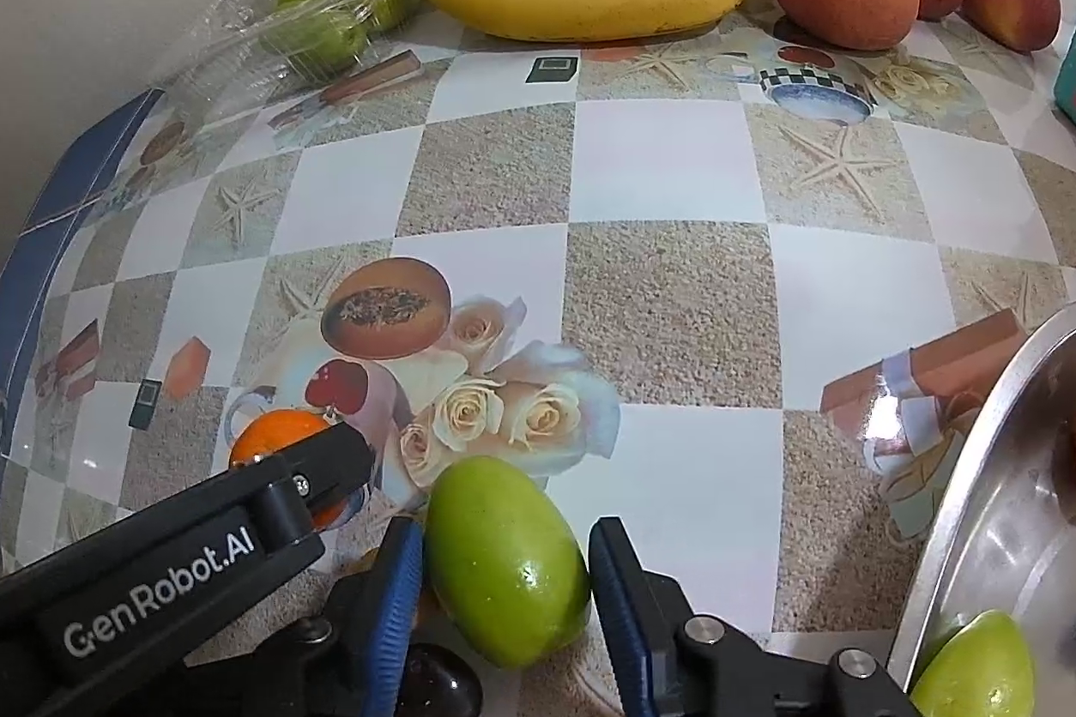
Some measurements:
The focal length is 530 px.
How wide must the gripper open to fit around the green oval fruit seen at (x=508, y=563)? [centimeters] around 3.4 cm
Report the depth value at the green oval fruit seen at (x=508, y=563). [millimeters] around 108 mm
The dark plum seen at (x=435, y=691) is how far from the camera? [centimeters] around 11.6 cm
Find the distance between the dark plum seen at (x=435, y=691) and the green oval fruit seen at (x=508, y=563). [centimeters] around 4.3 cm
